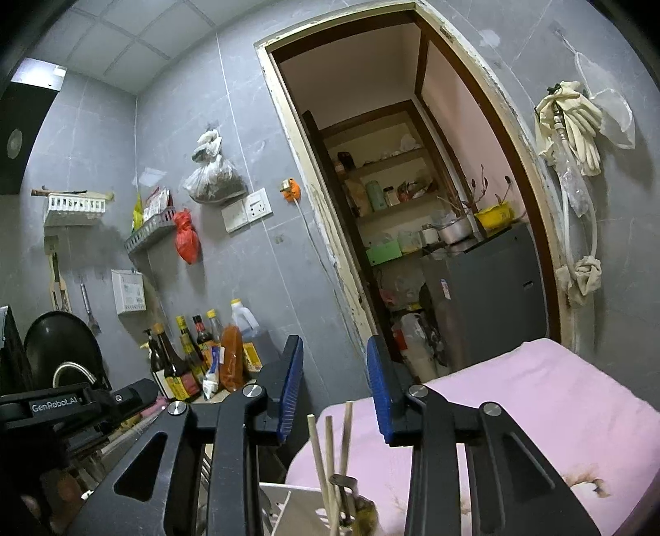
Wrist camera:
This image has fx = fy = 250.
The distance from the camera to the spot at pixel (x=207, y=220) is 79 cm.
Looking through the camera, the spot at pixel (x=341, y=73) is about 139 cm away.
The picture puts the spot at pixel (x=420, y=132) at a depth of 171 cm.
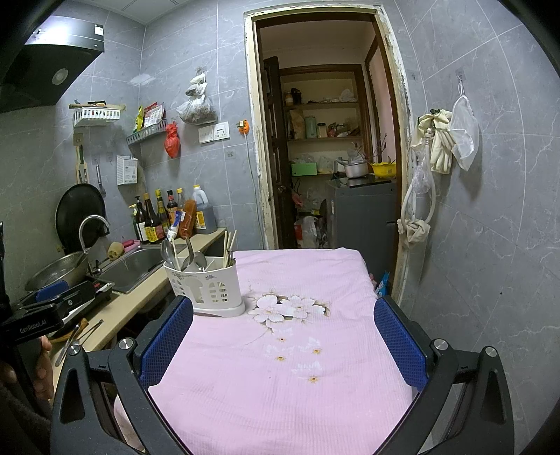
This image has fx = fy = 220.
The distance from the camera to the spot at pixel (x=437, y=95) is 59 cm.
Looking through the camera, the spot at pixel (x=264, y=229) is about 111 cm away.
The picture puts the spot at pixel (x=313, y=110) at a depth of 202 cm.
